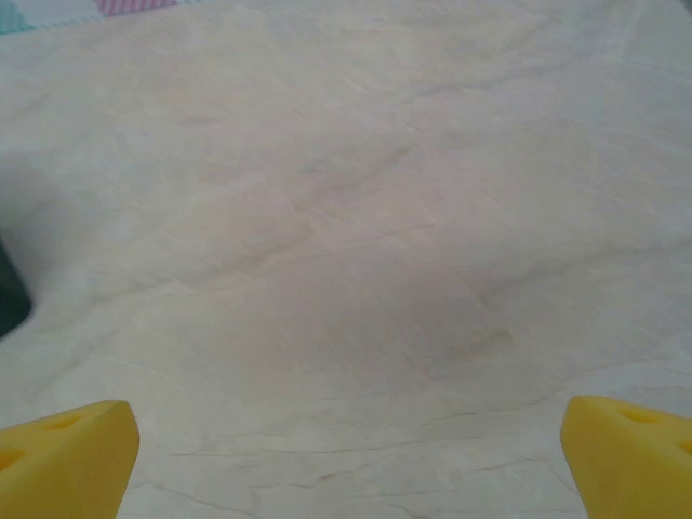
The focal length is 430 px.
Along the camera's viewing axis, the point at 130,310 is 27.6 cm out.
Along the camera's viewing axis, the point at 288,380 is 24.0 cm out.
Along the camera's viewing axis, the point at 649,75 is 31.6 cm out.
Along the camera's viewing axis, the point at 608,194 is 27.1 cm out.
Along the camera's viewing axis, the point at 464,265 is 26.0 cm out.
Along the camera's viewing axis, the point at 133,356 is 26.0 cm out.
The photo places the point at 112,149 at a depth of 35.3 cm.
